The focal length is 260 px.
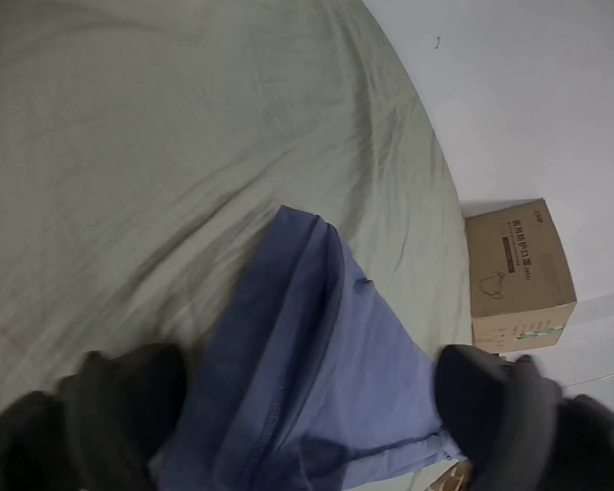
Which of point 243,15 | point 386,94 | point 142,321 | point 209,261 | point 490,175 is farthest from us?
point 490,175

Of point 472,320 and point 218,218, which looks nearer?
point 218,218

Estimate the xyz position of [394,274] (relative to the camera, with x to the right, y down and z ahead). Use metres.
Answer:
(0.096, 0.033, 0.270)

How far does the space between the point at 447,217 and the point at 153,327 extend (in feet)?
2.456

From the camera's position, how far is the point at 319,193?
179 millimetres

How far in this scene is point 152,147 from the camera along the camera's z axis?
0.298ft

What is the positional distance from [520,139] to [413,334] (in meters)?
1.097

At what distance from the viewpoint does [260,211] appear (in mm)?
132

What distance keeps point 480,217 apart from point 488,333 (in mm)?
615

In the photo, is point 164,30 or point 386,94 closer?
point 164,30

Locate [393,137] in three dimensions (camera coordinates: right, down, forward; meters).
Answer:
(0.134, -0.166, 0.361)

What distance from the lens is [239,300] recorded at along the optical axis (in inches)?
4.19

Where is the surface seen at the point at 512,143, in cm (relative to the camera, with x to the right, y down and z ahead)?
(90.7, -43.5, 83.0)

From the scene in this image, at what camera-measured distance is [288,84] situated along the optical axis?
0.172 metres

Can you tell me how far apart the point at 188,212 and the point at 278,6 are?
24.3 centimetres

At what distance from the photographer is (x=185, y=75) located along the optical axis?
0.105m

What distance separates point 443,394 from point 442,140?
3.809 feet

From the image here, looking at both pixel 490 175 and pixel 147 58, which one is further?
pixel 490 175

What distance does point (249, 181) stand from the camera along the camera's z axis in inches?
5.17

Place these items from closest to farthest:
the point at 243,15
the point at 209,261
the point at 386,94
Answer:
1. the point at 209,261
2. the point at 243,15
3. the point at 386,94

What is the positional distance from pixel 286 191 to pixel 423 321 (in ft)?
0.964

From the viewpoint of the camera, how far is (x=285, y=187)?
6.01 inches

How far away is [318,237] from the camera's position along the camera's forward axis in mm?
131
